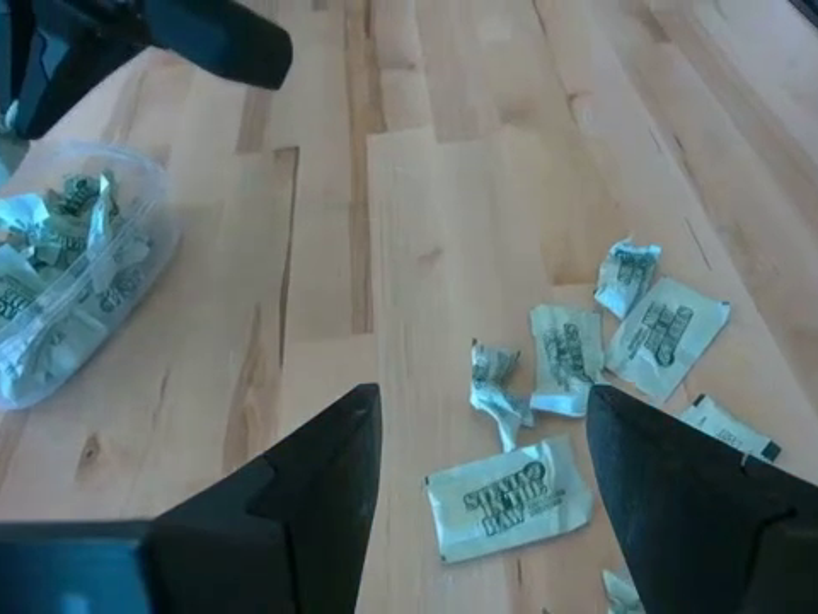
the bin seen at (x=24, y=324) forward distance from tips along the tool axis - 116 millimeters
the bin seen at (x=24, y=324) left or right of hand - left
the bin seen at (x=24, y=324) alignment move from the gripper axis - left: 183 millimeters; down: 28 millimeters
